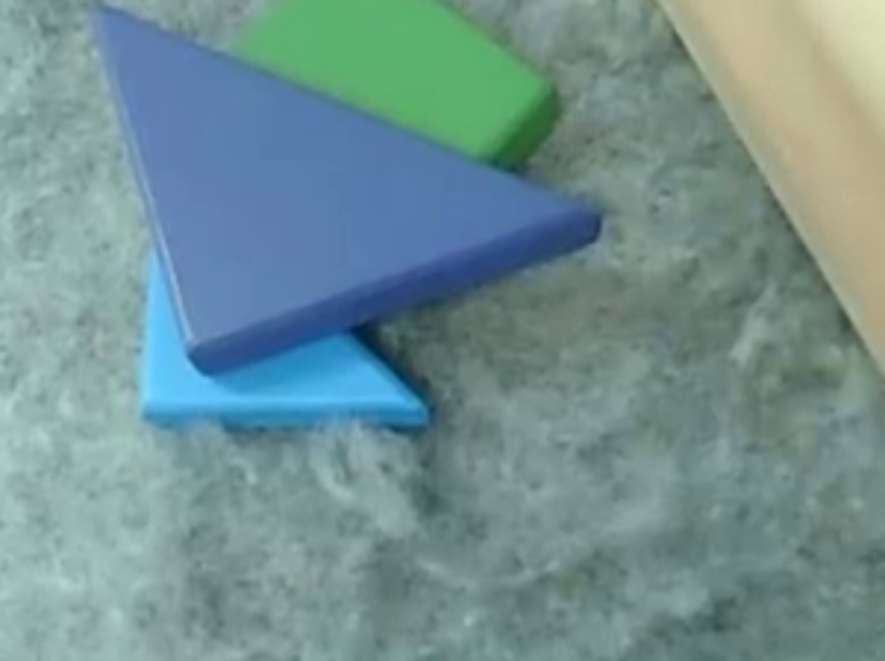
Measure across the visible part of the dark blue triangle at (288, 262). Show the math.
Physical span ≈ 3.0 cm
Endpoints: (247, 363), (352, 108)
Apparent span = √((352 − 247)² + (363 − 108)²) = 276 px
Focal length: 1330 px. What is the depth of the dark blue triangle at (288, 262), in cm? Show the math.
Depth = focal length × physical span / apparent span = 1330 × 3.0 / 276 = 14.5 cm
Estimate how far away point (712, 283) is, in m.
0.151
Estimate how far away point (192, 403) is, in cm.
14.7
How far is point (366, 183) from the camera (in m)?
0.142
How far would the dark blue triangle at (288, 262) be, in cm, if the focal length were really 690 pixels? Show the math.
Depth = focal length × physical span / apparent span = 690 × 3.0 / 276 = 7.5 cm
